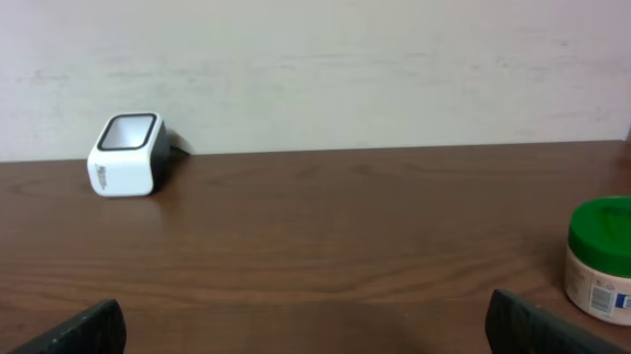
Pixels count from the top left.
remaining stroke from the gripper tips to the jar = 14.7cm
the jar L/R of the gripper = Right
